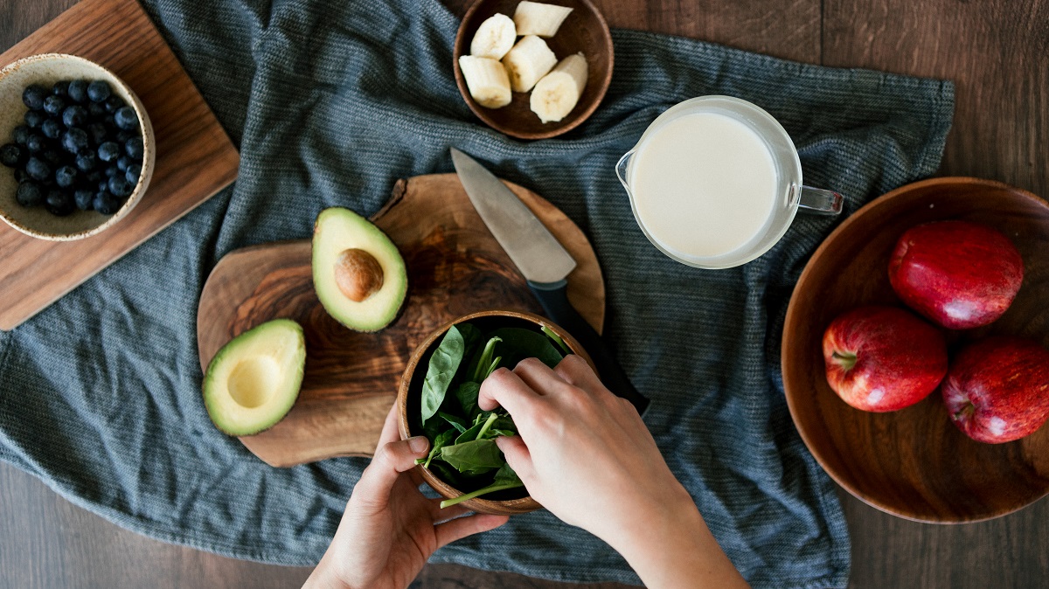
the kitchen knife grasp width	3.8 centimeters
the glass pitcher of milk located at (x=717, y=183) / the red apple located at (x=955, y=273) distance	18.2 centimeters
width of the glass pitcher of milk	13.1 centimeters
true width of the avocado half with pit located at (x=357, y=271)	7.0 centimeters
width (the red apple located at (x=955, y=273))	7.8 centimeters
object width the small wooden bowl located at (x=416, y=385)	13.2 centimeters
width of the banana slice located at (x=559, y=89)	3.3 centimeters
